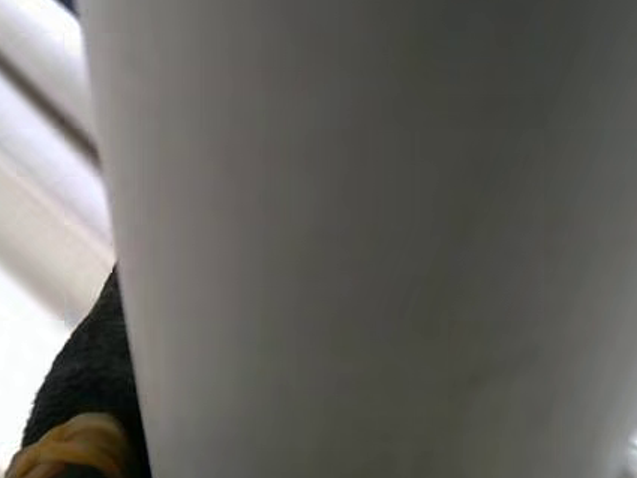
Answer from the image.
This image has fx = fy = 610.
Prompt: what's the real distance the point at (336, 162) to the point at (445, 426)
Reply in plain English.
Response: The point at (445, 426) lies at a distance from the point at (336, 162) of about 0.029 m.

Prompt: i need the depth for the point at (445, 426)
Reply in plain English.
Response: In this image, the depth of the point at (445, 426) is roughly 0.059 m.

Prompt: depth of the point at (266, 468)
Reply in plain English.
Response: Looking through the camera, the point at (266, 468) is about 0.063 m away.

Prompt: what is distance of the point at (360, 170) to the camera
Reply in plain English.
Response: The point at (360, 170) lies at roughly 0.046 m from the camera.

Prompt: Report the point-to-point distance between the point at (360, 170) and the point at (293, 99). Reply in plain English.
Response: A string stretched from the point at (360, 170) to the point at (293, 99) would measure 0.007 m.

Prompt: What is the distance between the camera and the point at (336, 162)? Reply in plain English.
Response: The point at (336, 162) is at a depth of 0.046 m.

